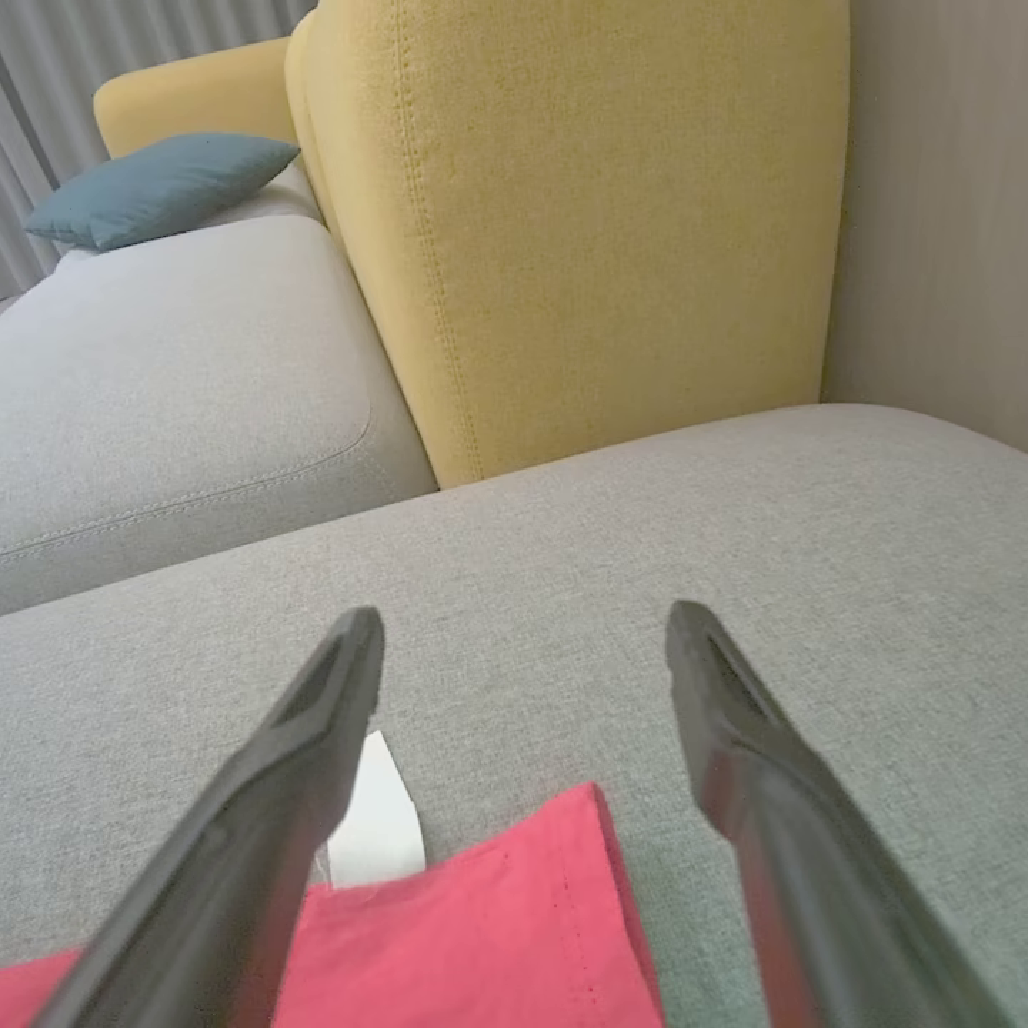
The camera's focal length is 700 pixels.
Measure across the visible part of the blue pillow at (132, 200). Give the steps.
Real size ≈ 54.3 cm
Opposite edges: (45, 236), (282, 141)
Size in pixels = √((282 − 45)² + (236 − 141)²) = 255 px
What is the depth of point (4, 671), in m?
0.31
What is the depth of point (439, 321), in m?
0.45
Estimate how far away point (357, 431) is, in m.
0.56
